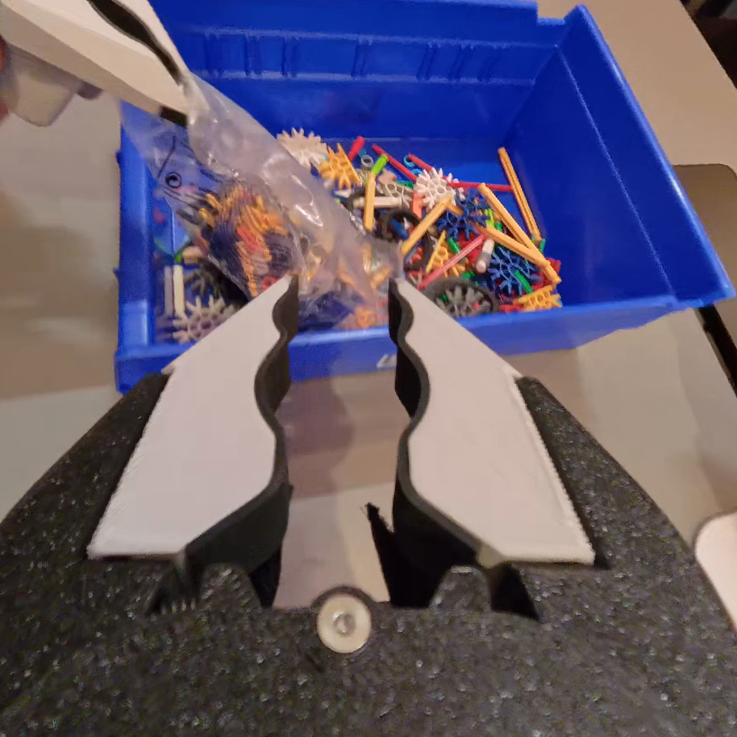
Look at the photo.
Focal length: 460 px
Point 590,704 appears at a camera distance of 5.0 centimeters.
Point 196,198 appears at a camera distance of 17.2 centimeters.
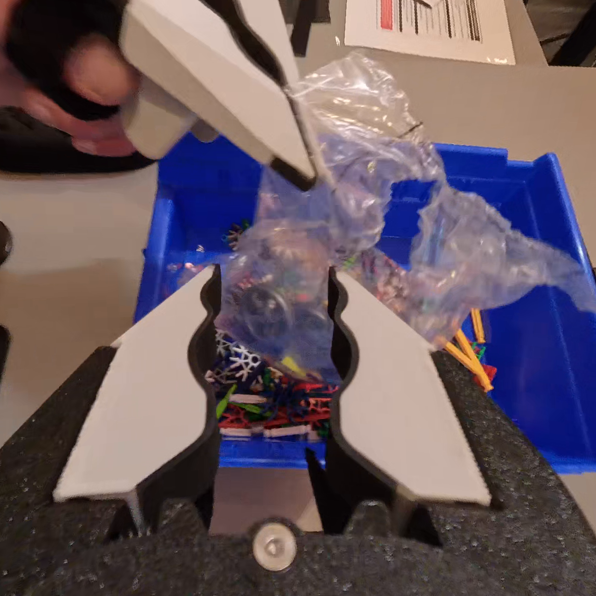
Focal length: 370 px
Point 491,109 appears at a camera distance of 44.2 centimeters.
Point 464,6 appears at a camera distance of 68.4 centimeters.
